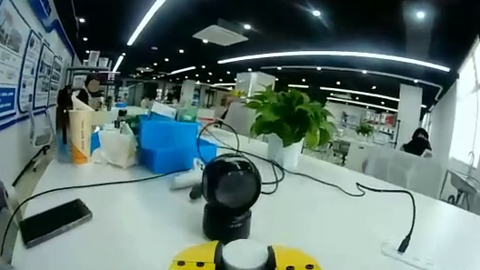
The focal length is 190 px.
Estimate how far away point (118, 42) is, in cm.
389.2
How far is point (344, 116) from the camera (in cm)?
450.4
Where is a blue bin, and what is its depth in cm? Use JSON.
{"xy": [168, 150], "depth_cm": 48.7}
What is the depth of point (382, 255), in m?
0.257
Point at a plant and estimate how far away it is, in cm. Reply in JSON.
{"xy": [288, 115], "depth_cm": 65.8}
